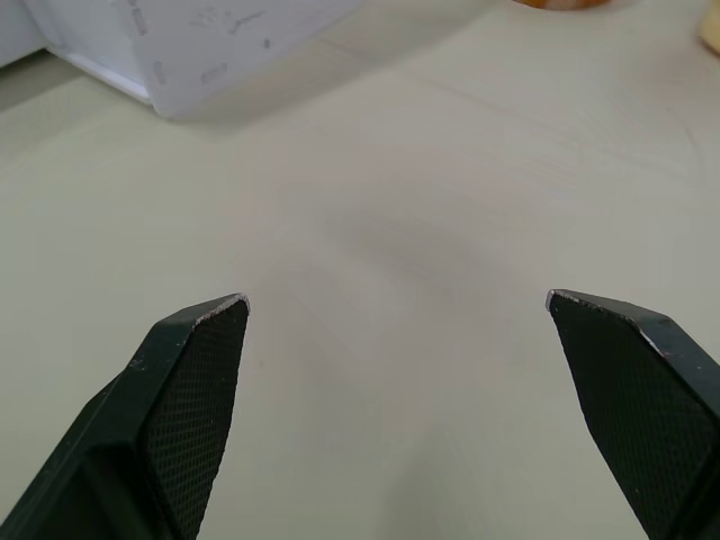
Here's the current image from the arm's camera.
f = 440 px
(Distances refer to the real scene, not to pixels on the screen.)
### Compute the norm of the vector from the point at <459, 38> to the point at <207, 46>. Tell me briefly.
roughly 167 millimeters

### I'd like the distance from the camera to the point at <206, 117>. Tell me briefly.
Its depth is about 255 millimeters.

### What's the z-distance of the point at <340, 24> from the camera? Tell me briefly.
324 millimeters, roughly.

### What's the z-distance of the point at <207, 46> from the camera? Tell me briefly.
Depth: 255 millimeters.

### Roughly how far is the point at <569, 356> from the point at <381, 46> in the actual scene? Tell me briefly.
Roughly 270 millimeters.

